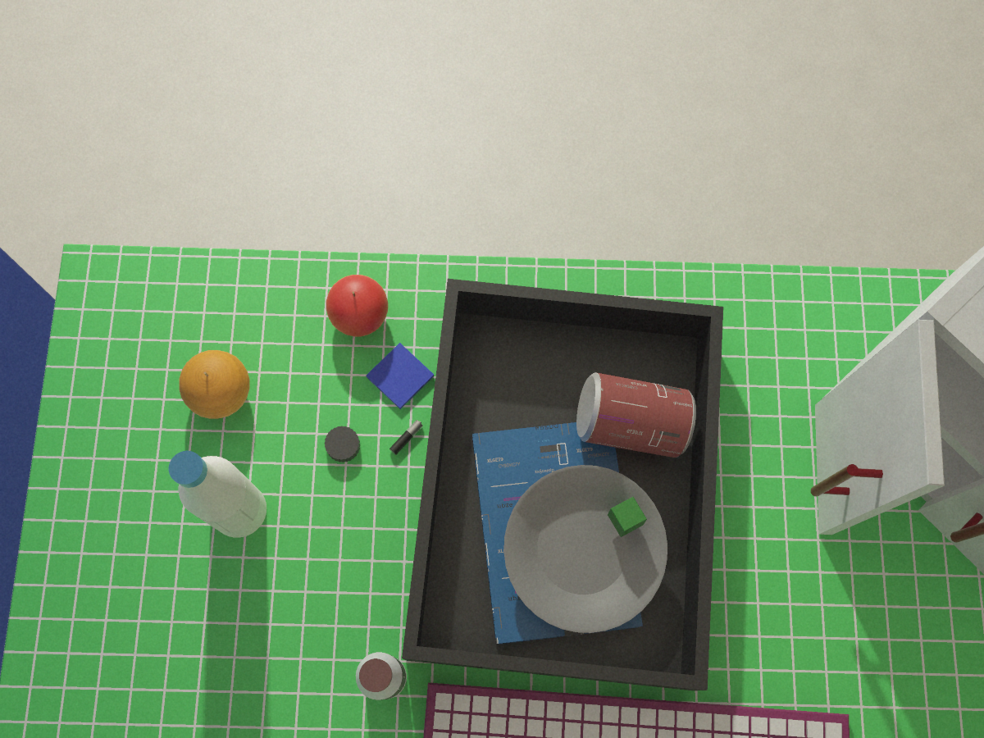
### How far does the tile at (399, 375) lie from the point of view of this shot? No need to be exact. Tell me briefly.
48 in from the camera.

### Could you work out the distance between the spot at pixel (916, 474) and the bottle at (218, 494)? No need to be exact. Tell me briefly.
Roughly 25 in.

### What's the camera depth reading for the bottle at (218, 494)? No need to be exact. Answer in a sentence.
Its depth is about 40 in.

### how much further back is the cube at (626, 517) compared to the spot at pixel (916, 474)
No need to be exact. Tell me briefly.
7 in farther.

